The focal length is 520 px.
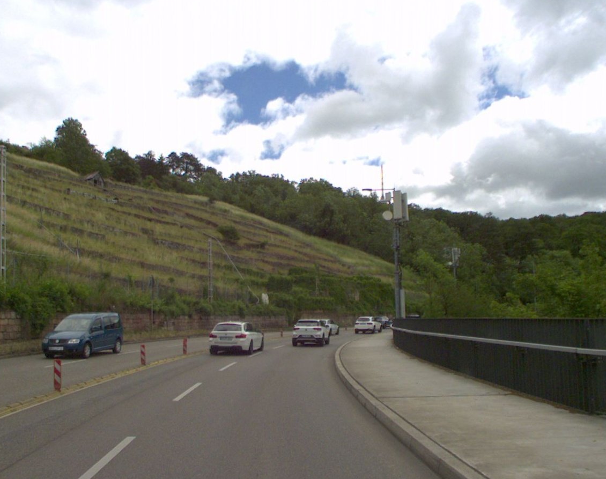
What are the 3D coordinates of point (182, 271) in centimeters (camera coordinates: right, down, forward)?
(-1286, 326, 5348)

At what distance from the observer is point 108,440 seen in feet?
20.2

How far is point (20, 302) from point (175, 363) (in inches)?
337

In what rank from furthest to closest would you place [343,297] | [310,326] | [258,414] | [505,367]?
[343,297] > [310,326] > [505,367] > [258,414]

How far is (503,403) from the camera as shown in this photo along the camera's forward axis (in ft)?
27.2

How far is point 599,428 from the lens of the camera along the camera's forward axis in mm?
6403

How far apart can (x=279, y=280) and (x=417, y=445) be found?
6202cm

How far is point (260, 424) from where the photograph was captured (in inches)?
291

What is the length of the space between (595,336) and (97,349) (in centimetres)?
1802

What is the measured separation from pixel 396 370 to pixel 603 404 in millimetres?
6646

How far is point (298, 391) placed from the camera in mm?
11000

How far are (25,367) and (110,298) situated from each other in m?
14.8

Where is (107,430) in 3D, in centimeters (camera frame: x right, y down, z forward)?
(-272, 259, 665)

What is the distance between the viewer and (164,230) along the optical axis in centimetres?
7177

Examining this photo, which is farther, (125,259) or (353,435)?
(125,259)

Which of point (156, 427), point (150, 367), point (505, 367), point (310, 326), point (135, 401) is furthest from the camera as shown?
point (310, 326)

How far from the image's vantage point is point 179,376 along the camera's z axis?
1356 cm

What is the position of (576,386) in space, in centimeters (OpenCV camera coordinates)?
(384, 209, 776)

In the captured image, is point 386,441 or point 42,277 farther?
point 42,277

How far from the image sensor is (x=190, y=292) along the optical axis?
47604mm

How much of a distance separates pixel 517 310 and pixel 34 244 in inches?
1166

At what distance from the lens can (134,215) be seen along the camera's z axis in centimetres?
7454

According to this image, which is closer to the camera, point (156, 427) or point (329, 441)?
point (329, 441)
